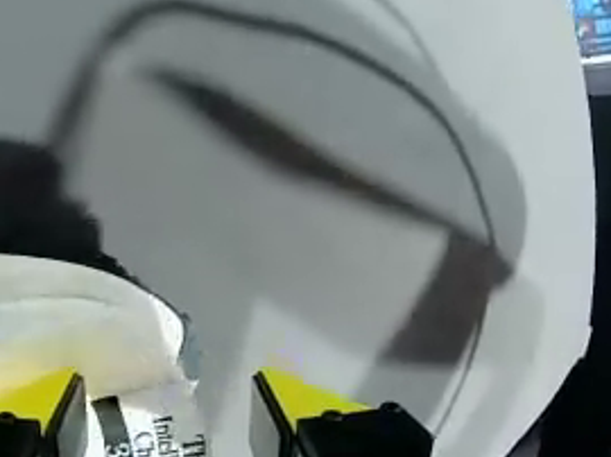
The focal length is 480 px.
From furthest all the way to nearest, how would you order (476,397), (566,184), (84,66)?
(566,184) > (476,397) > (84,66)

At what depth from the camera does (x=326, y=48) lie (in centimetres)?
25.1

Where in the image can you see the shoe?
[48,335]

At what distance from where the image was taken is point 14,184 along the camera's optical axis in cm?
15.8

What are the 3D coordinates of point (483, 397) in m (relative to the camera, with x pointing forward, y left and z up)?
(0.418, -0.178, -0.157)

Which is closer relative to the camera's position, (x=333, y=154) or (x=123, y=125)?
(x=123, y=125)

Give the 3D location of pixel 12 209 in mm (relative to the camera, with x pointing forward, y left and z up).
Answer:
(158, 111, 7)

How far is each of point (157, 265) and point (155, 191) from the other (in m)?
0.033

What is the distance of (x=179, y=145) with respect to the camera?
0.202 metres

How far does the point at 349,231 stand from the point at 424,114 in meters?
0.102

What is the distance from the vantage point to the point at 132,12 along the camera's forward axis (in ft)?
0.593

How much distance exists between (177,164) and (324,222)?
0.091 meters

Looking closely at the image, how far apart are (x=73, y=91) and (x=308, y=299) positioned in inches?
6.27

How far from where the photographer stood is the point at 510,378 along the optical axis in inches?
17.90

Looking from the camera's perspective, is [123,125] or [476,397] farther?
[476,397]

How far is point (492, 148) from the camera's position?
37.5 centimetres

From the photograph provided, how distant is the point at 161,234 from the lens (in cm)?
20.1

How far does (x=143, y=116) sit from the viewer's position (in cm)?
18.9
